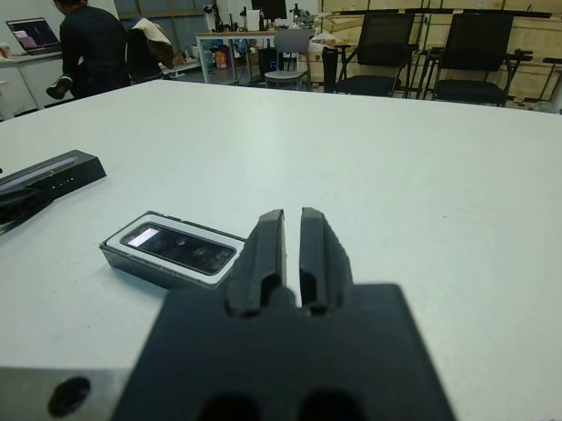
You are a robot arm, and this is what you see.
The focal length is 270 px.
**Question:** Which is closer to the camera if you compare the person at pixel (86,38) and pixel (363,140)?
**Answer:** pixel (363,140)

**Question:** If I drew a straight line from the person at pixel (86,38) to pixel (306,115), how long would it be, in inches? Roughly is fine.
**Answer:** 89

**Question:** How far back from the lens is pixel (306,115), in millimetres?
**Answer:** 516

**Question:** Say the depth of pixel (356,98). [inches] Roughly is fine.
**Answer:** 23

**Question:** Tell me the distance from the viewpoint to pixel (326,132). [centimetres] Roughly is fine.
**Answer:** 44

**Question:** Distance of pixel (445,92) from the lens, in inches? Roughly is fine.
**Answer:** 86

